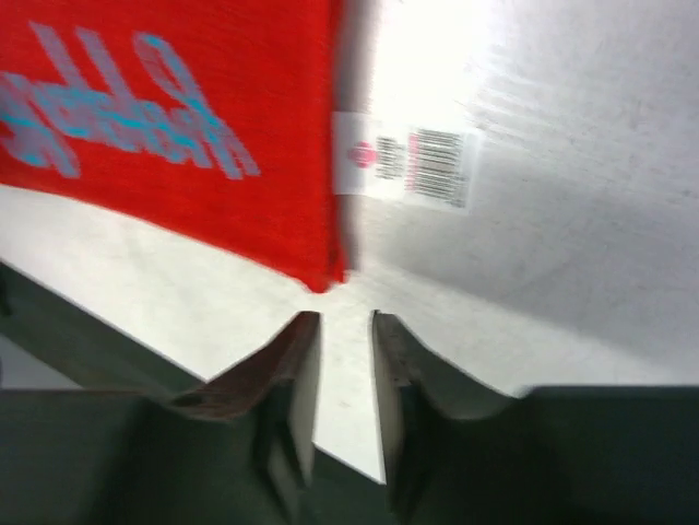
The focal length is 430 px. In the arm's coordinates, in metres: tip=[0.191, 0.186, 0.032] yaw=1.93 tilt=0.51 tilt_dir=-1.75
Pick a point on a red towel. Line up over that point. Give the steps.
Red towel: pixel (173, 114)
Going straight down, the gripper lands at: (376, 264)
Offset right in the picture ≈ -0.092 m
Offset up in the picture ≈ 0.048 m
Picture right, in the arm's axes = (cos(yaw), sin(yaw)) = (cos(1.93), sin(1.93)) = (-0.352, 0.936)
Picture up, in the arm's axes = (-sin(yaw), cos(yaw)) = (-0.936, -0.352)
Move = offset right · picture right + offset up · picture up = -0.092 · (-0.352, 0.936) + 0.048 · (-0.936, -0.352) = (-0.013, -0.103) m
Goal = tip + move = (0.191, 0.186) + (-0.013, -0.103) = (0.178, 0.083) m
Length of the move = √((-0.013)² + (-0.103)²) = 0.104 m
Lined up before moving (within 0.02 m)? 0.104 ≥ 0.02, so no
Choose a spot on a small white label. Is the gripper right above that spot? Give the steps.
Small white label: pixel (389, 161)
Going straight down, the gripper lands at: (376, 264)
Offset right in the picture ≈ 0.003 m
Offset up in the picture ≈ 0.044 m
Picture right, in the arm's axes = (cos(yaw), sin(yaw)) = (cos(1.93), sin(1.93)) = (-0.352, 0.936)
Picture up, in the arm's axes = (-sin(yaw), cos(yaw)) = (-0.936, -0.352)
Move = offset right · picture right + offset up · picture up = 0.003 · (-0.352, 0.936) + 0.044 · (-0.936, -0.352) = (-0.042, -0.013) m
Goal = tip + move = (0.191, 0.186) + (-0.042, -0.013) = (0.149, 0.173) m
Length of the move = √((-0.042)² + (-0.013)²) = 0.044 m
Lined up (within 0.02 m)? 0.044 ≥ 0.02, so no
